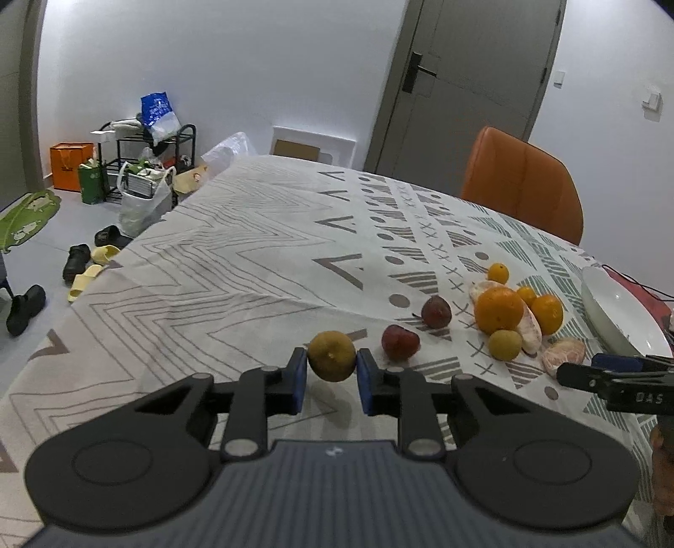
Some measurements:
**distance from camera to point [244, 49]?**
Approx. 1283 millimetres

**Tell me how far into the scene point [143, 444] sits, measured from the camera.**
Approx. 53 millimetres

**the camera and point [512, 50] more than 3000 millimetres apart? (Y/N)**
N

**I want to know how far point [201, 91] is from the camera.**
Approx. 1419 millimetres

**Compute the depth of point [601, 283] in camera coordinates.**
Approx. 346 millimetres

**Give an estimate of the distance between point [373, 53] and point [601, 283].**
Approx. 1517 millimetres

